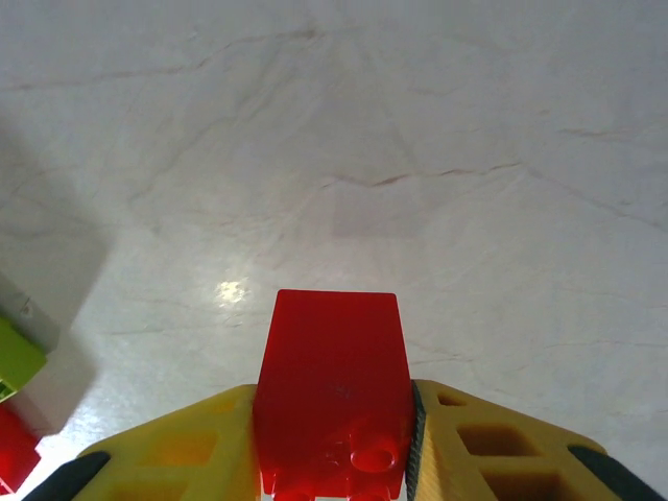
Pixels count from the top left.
The red brick at (334,365) vs the point at (529,126), which is nearer the lens?
red brick at (334,365)
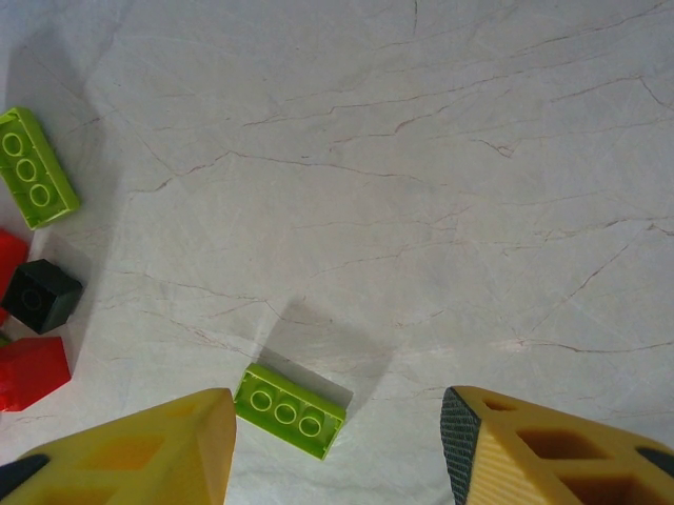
The table at (421,158) vs the lime brick at (290,410), which is nearer the lens?
table
